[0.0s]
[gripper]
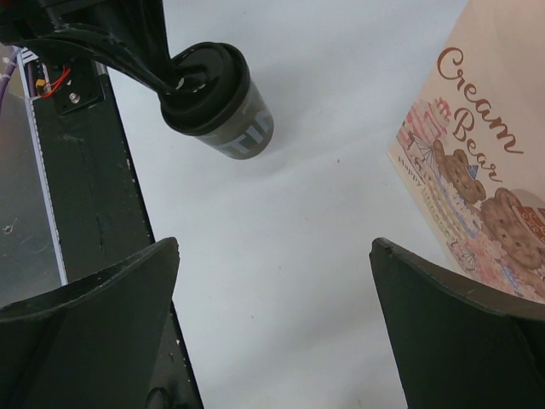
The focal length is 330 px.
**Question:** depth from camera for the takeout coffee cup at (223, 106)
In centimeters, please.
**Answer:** 27.1cm.

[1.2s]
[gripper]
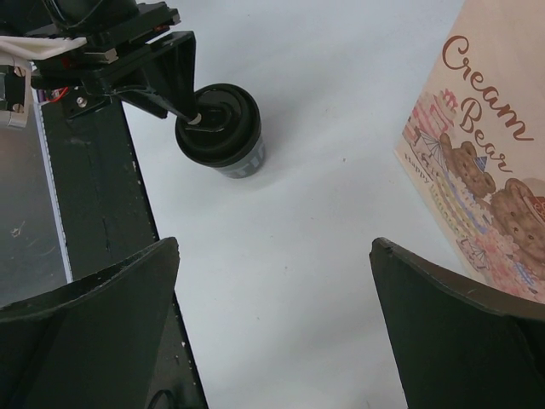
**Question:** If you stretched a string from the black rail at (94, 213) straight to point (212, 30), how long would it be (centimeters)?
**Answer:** 30.3cm.

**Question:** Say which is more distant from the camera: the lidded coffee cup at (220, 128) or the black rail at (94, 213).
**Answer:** The black rail.

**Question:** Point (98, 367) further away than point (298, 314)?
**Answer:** No.

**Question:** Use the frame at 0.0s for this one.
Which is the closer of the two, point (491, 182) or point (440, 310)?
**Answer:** Point (440, 310).

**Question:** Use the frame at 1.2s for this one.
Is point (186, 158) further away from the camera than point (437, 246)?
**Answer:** Yes.

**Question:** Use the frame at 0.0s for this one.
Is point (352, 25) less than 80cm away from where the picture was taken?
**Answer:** Yes.

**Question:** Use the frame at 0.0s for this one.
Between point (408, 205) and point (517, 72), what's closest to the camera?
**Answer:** Point (517, 72).

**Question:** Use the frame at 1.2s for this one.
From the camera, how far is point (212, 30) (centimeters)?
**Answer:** 47.4cm.

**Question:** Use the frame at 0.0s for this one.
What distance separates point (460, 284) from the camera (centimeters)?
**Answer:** 9.2cm.

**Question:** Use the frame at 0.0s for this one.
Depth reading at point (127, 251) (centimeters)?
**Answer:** 41.4cm.

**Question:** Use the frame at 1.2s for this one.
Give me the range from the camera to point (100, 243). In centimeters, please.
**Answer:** 42.2cm.

